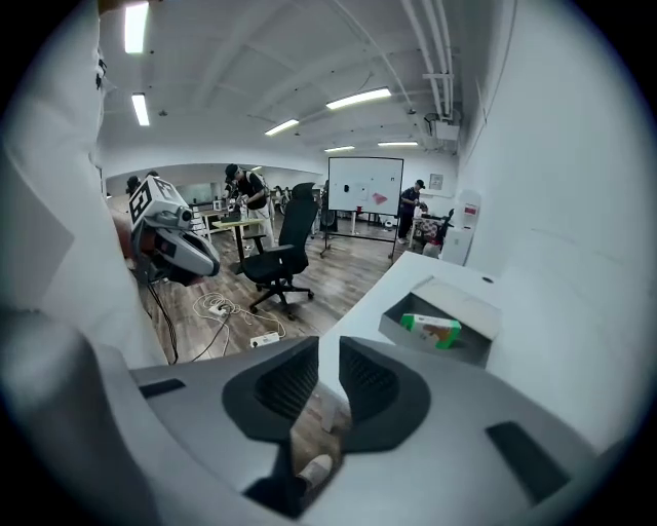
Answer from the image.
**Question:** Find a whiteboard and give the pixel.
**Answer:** (364,196)

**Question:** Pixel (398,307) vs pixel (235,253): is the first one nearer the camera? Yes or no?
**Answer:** Yes

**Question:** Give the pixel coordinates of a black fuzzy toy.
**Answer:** I can't tell, because I don't see any black fuzzy toy.

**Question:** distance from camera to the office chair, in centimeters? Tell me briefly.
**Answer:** The depth of the office chair is 117 centimetres.

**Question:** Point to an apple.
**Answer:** I don't see an apple.

